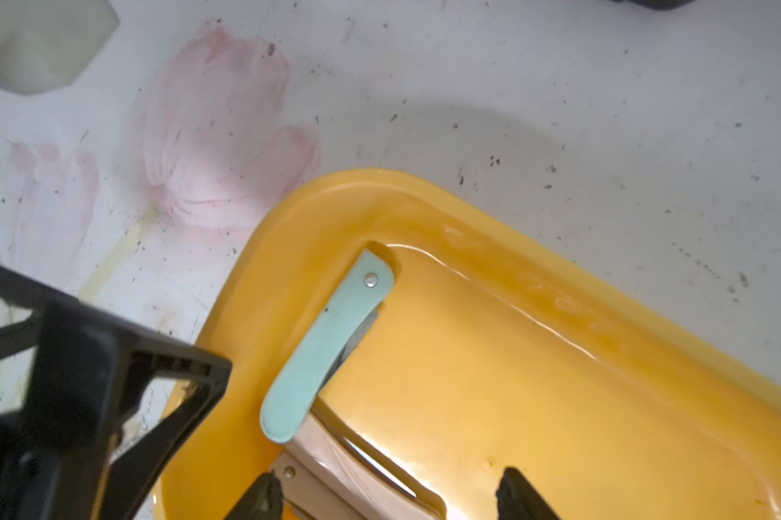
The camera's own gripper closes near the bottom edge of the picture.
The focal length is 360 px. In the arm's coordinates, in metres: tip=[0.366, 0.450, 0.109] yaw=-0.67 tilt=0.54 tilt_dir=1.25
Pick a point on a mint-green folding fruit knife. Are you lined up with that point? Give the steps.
Mint-green folding fruit knife: at (320, 349)
Where the gripper would land: (421, 406)
Gap right in the picture: about -0.048 m
Gap up in the picture: about 0.026 m
Picture right, in the arm's axes = (cos(yaw), sin(yaw)) = (cos(-0.67), sin(-0.67)) = (0.784, -0.621)
Picture up, in the arm's axes = (-sin(yaw), cos(yaw)) = (0.621, 0.784)
Move = gap right * picture right + gap up * picture up = -0.048 * (0.784, -0.621) + 0.026 * (0.621, 0.784) = (-0.021, 0.050) m
Goal = tip + move = (0.366, 0.450) + (-0.021, 0.050) = (0.345, 0.500) m
Distance to move = sqrt((-0.021)^2 + 0.050^2) = 0.054 m
Lined up (within 0.02 m)? 0.054 >= 0.02, so no
